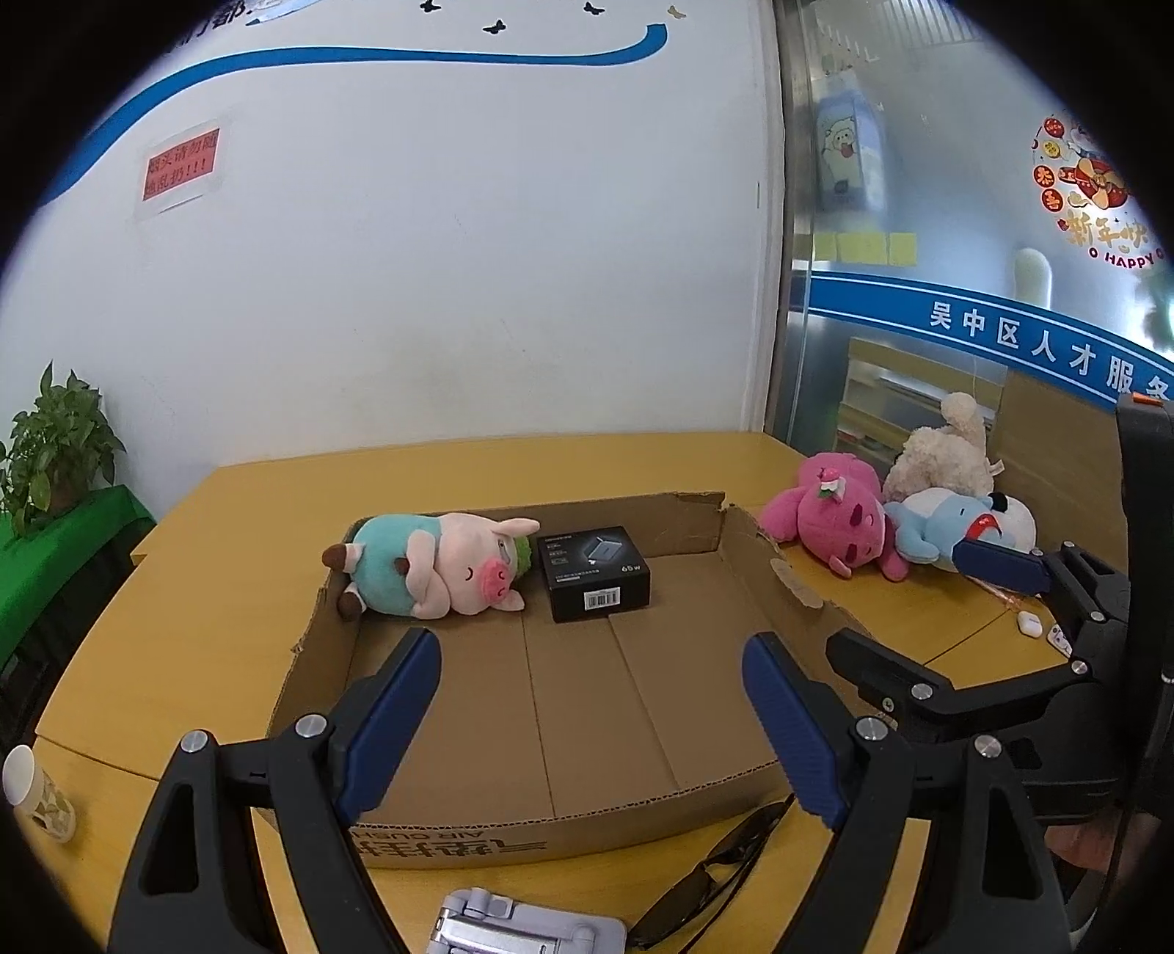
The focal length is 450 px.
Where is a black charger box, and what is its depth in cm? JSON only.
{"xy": [595, 573], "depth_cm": 41.5}
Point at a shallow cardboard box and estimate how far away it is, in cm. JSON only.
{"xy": [470, 845], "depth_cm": 17.1}
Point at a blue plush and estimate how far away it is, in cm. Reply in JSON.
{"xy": [940, 529], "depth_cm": 44.0}
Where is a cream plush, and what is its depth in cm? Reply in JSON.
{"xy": [947, 456], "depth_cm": 47.9}
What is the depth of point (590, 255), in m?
0.79
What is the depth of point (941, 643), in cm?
37.2
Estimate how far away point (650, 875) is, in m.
0.20
